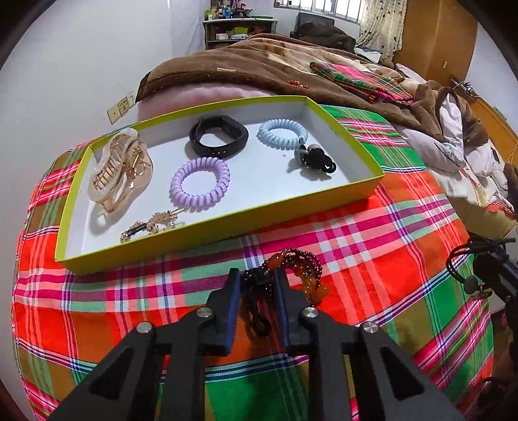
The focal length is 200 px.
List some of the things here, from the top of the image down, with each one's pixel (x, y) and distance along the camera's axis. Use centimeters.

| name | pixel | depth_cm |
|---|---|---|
| brown blanket | [279, 64] | 43.8 |
| folded plaid cloth | [373, 87] | 39.1 |
| black wristband | [235, 130] | 19.0 |
| light blue spiral hair tie | [264, 135] | 19.8 |
| clear hair claw clip | [125, 166] | 13.6 |
| purple spiral hair tie | [180, 197] | 15.1 |
| beaded hair clip | [168, 218] | 14.3 |

